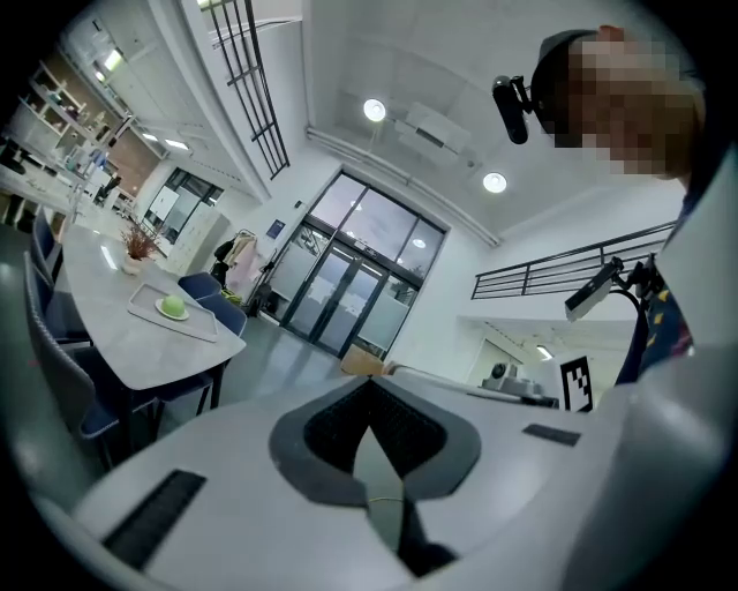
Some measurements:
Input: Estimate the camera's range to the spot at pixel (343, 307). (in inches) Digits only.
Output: 163.5
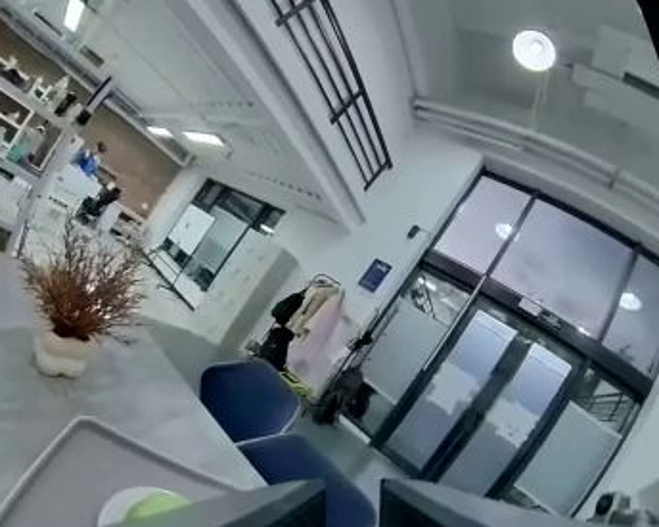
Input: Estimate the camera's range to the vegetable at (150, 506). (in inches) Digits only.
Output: 8.4
